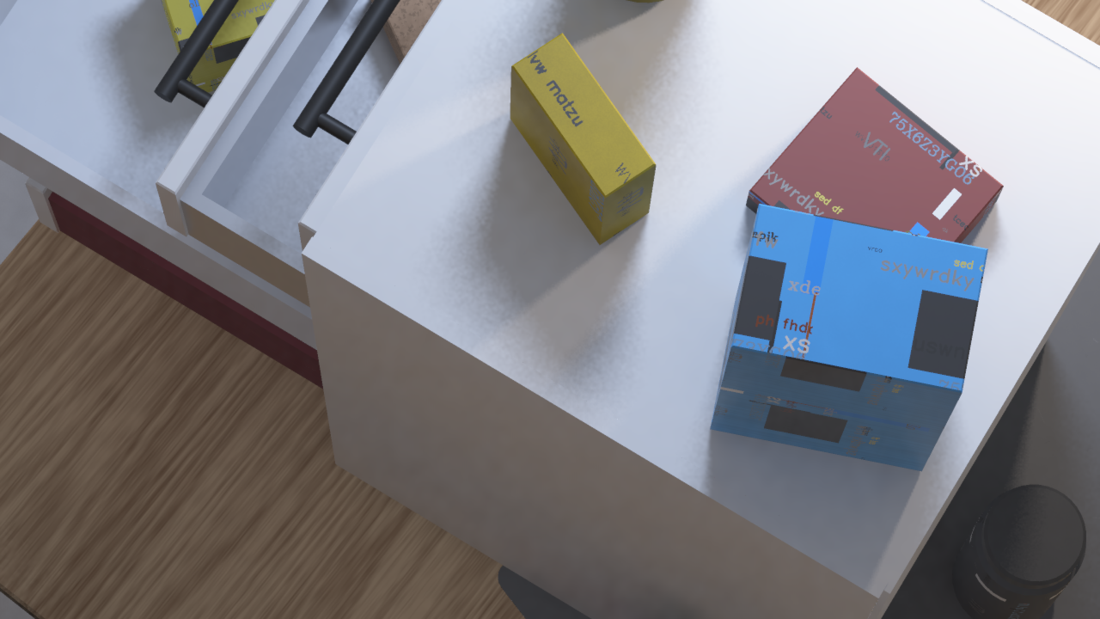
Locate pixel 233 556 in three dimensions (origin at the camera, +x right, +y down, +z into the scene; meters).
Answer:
(-0.185, 0.144, 2.484)

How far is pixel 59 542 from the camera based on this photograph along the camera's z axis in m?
2.484

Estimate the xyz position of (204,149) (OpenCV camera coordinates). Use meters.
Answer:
(-0.173, -0.080, 2.136)

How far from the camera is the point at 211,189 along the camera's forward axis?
2163mm

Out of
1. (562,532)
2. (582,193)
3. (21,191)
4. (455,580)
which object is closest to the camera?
(582,193)

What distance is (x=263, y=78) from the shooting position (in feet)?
7.090

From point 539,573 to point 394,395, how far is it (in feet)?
0.898

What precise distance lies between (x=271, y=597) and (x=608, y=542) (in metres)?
0.318

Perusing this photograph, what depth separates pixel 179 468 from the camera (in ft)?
8.186

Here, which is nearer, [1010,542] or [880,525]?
[880,525]

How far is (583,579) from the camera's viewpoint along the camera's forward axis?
2.377 meters

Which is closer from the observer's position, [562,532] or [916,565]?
[562,532]

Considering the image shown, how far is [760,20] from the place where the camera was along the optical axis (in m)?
2.042

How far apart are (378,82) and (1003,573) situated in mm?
444

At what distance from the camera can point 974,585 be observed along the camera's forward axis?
7.913 ft

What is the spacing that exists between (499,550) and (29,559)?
0.908 ft

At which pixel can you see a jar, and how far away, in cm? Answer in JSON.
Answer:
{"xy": [1020, 554], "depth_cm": 234.3}

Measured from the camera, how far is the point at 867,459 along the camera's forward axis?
1989 millimetres
